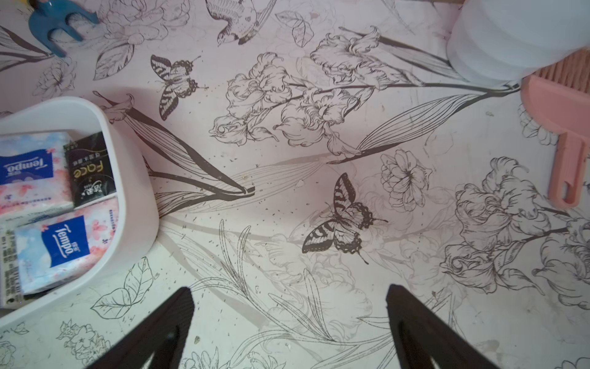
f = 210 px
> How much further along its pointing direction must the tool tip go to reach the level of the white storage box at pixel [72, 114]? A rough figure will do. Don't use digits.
six inches
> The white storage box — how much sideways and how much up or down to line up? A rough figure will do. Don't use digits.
eight inches to the left, two inches up
